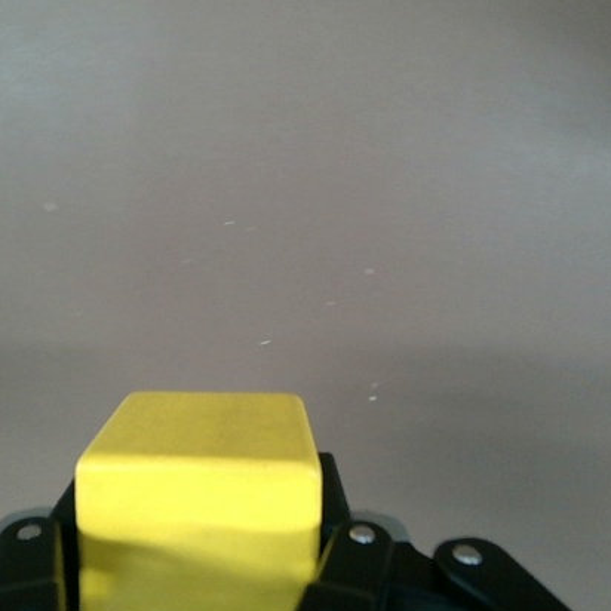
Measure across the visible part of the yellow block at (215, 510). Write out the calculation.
Actual size ≈ 5.0 cm
Opposite edges: (76, 510), (319, 510)
Size in the image = 319 - 76 = 243 px
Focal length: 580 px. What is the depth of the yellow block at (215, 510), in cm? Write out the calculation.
Distance = focal length * actual size / size in the image = 580 * 5.0 / 243 = 11.9 cm
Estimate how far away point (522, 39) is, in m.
0.333
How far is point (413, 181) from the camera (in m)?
0.345
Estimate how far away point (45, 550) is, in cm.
11.0
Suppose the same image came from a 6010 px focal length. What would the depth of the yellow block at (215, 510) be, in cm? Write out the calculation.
Distance = focal length * actual size / size in the image = 6010 * 5.0 / 243 = 123.7 cm
